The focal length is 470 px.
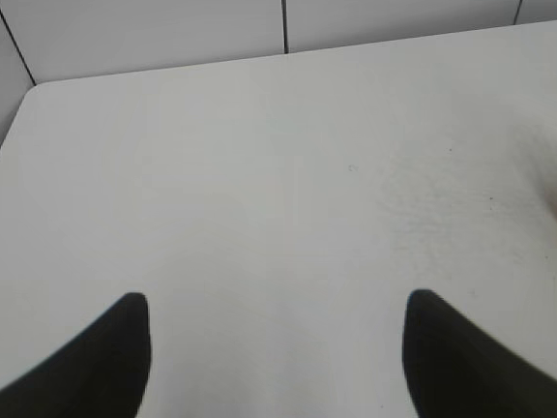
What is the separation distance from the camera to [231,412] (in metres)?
0.37

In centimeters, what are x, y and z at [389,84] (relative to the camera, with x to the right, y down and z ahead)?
(15.3, -17.2, 65.6)

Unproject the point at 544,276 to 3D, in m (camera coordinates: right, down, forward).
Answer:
(0.232, 0.058, 0.429)

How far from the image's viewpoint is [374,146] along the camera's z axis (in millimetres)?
569

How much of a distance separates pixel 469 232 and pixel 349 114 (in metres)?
0.23

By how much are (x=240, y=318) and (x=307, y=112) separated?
0.31 metres

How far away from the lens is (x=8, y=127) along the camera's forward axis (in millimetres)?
686

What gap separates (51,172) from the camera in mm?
588

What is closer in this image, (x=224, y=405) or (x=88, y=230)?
(x=224, y=405)

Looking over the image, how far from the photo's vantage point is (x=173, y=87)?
0.70 meters

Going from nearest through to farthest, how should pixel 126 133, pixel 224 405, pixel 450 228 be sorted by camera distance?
pixel 224 405 → pixel 450 228 → pixel 126 133

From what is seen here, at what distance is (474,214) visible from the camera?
48.4 cm

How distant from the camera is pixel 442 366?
103 mm

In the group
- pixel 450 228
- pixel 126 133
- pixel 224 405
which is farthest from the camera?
pixel 126 133

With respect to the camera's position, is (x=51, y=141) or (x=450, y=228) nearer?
(x=450, y=228)

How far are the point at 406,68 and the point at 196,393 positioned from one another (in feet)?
1.71

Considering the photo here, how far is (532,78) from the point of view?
0.63m

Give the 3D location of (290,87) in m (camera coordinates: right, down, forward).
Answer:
(0.017, -0.174, 0.675)

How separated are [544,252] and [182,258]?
1.116 ft

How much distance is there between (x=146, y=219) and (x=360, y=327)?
0.26 metres

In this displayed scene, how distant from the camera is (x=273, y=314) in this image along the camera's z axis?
0.42m

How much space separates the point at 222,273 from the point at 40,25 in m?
0.51
